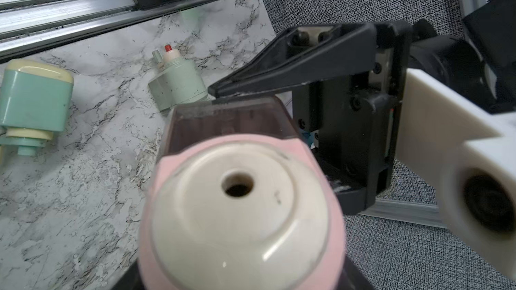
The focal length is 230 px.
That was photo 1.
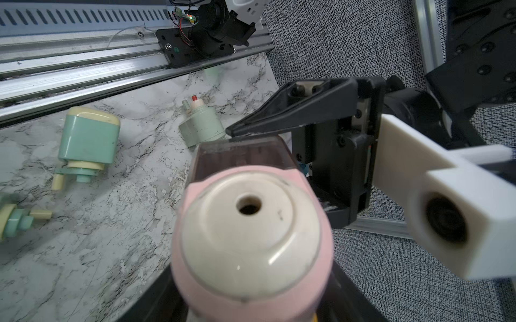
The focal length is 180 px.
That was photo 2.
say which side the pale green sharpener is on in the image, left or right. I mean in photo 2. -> Left.
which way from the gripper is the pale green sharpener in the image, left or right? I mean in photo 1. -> Left.
